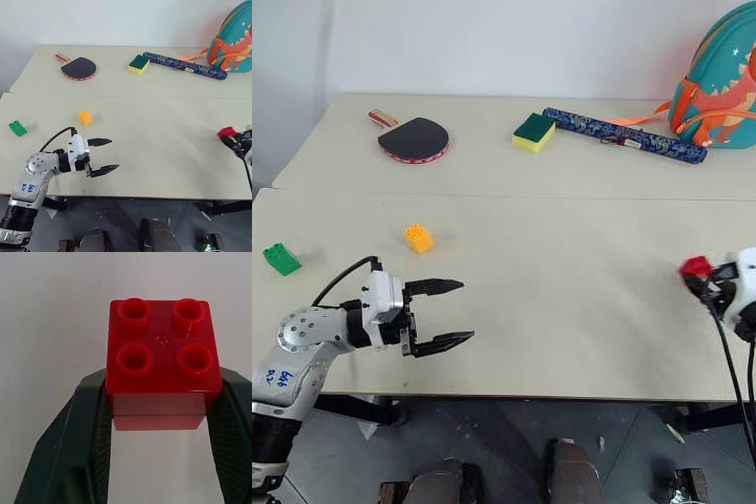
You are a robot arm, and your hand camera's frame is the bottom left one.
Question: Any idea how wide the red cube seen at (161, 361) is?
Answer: About 3.1 cm.

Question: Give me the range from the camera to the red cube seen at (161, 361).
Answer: About 7.8 cm.

